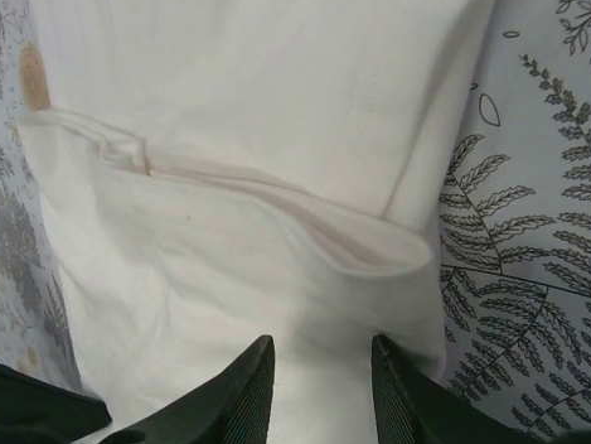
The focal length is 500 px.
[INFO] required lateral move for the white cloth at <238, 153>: left
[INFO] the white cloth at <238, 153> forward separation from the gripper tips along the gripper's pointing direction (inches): 2.6
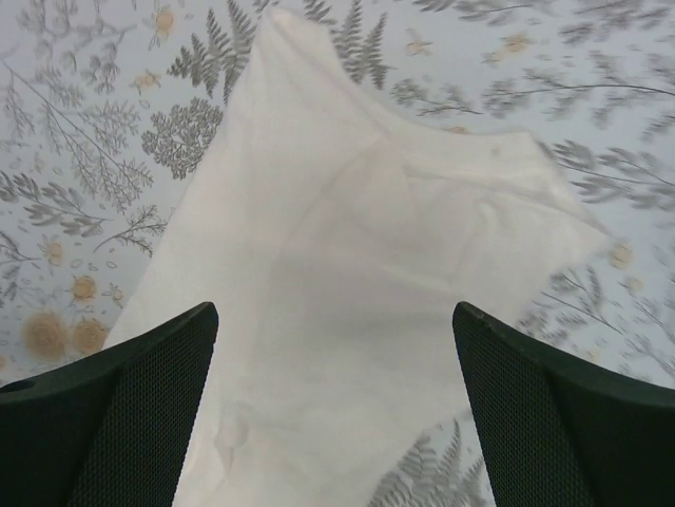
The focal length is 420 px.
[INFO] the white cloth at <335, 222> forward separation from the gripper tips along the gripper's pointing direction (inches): 4.7
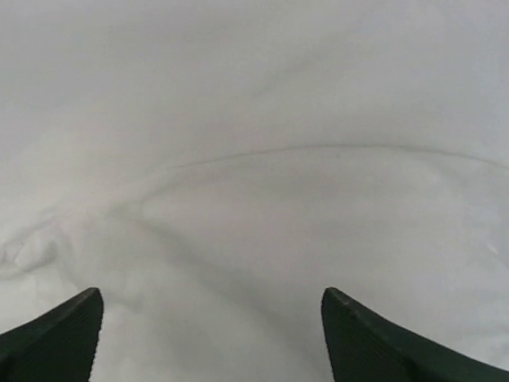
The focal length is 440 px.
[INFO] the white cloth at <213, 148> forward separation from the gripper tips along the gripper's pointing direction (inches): 3.3
